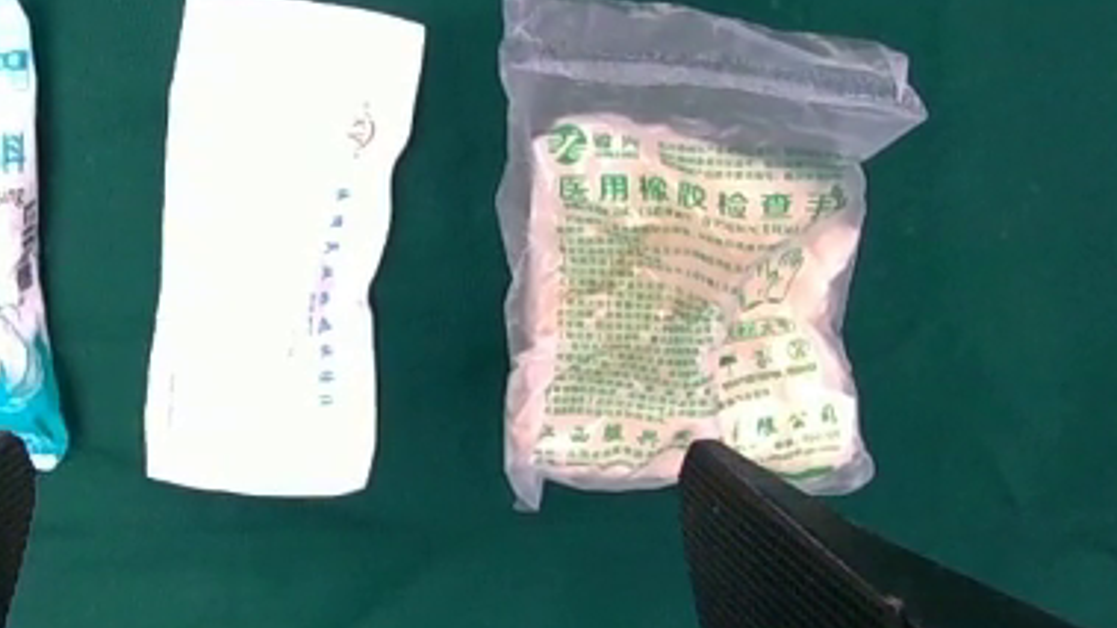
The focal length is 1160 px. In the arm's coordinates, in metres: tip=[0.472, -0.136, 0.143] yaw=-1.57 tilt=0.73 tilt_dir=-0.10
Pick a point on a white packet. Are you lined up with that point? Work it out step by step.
White packet: at (293, 92)
Going straight down, the gripper lands at: (328, 315)
Offset right in the picture ~ -0.007 m
Offset up in the picture ~ 0.050 m
Picture right, in the arm's axes = (cos(yaw), sin(yaw)) = (cos(-1.57), sin(-1.57)) = (0.001, -1.000)
Picture up, in the arm's axes = (-sin(yaw), cos(yaw)) = (1.000, 0.001)
Move = offset right * picture right + offset up * picture up = -0.007 * (0.001, -1.000) + 0.050 * (1.000, 0.001) = (0.050, 0.007) m
Target = tip + move = (0.472, -0.136) + (0.050, 0.007) = (0.522, -0.129) m
Length of the move = sqrt(0.050**2 + 0.007**2) = 0.050 m
Lined up (within 0.02 m)? 0.050 >= 0.02, so no
